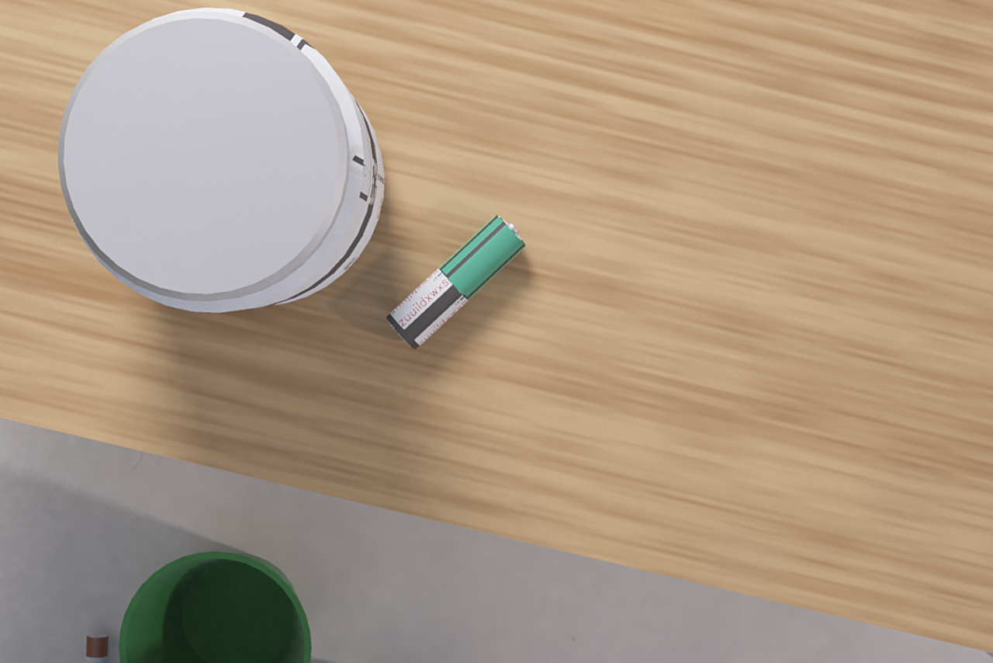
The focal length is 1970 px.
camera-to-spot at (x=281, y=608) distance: 956 millimeters
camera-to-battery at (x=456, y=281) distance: 635 millimeters
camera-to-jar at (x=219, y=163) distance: 511 millimeters
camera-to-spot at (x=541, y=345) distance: 650 millimeters
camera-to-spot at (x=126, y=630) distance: 876 millimeters
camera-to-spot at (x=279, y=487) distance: 959 millimeters
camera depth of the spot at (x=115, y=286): 648 millimeters
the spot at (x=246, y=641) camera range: 957 millimeters
